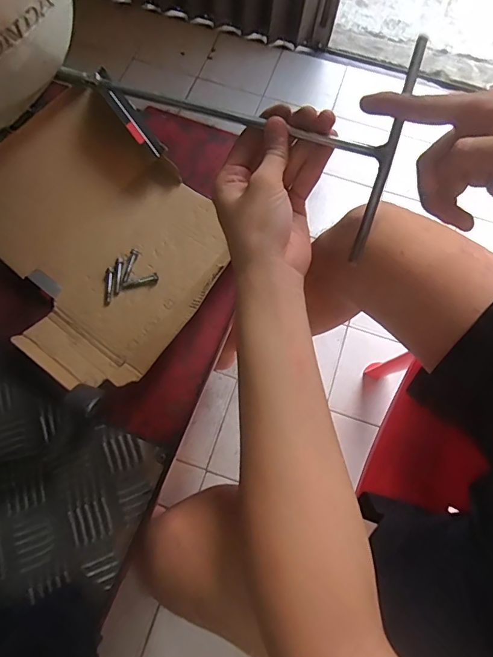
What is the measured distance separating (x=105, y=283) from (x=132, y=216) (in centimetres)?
8.9

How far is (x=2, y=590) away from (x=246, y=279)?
0.34 metres

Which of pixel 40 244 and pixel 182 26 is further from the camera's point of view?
pixel 182 26

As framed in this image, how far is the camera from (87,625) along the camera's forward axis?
0.36 m

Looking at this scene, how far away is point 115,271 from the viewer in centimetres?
48.3

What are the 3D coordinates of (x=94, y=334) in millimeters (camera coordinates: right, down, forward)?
(-162, 7, 460)

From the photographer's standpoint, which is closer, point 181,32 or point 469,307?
point 469,307

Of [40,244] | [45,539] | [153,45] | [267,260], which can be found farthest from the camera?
[153,45]

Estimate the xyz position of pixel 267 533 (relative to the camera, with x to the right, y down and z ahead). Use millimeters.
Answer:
(13, 121, 255)

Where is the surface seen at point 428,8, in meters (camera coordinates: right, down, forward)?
(0.589, -1.033, 1.392)

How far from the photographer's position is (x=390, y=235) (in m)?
0.42

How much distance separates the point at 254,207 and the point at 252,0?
119.3 cm

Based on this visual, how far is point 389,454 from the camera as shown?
0.52m

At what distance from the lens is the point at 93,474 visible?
16.00 inches

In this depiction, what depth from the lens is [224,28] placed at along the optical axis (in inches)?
49.16

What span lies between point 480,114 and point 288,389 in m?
0.21

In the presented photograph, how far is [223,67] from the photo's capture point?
1.18 m

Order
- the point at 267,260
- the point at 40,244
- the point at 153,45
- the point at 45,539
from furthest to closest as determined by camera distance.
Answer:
the point at 153,45 > the point at 40,244 > the point at 45,539 > the point at 267,260

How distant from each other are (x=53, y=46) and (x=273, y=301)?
0.23m

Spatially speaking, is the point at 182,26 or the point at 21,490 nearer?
the point at 21,490

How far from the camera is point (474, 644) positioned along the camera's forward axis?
13.47 inches

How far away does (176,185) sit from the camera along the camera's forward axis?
0.53 metres
